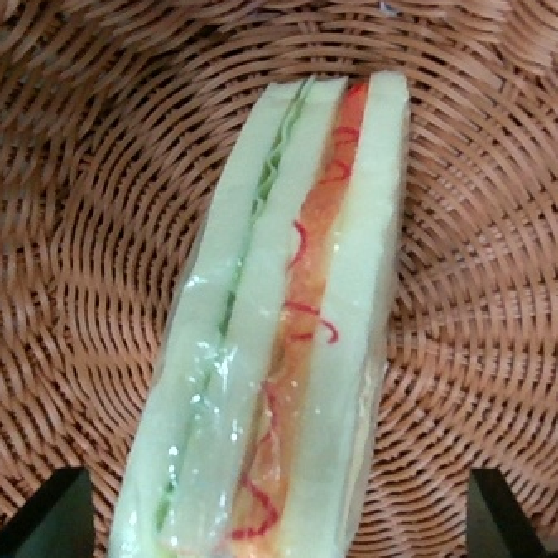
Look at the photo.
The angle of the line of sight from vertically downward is 22 deg.
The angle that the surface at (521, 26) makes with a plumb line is 32 deg.
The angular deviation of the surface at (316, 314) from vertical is 45 deg.
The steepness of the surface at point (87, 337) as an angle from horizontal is 5 deg.
